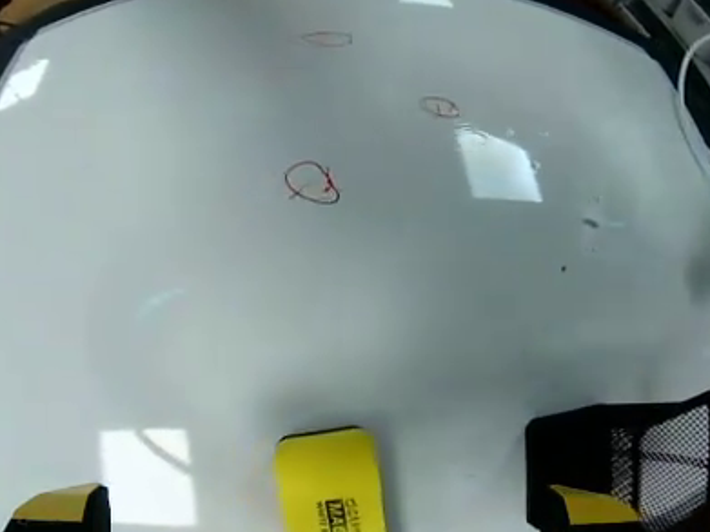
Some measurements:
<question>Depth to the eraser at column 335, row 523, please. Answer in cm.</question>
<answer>15.0 centimeters</answer>
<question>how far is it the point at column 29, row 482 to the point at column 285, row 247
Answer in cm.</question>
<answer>23.4 centimeters</answer>
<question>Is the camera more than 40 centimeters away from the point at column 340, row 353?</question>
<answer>no</answer>
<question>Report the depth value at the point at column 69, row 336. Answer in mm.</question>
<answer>188 millimeters</answer>
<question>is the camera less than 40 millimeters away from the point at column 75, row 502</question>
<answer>no</answer>
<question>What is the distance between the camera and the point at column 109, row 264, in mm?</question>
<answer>207 millimeters</answer>
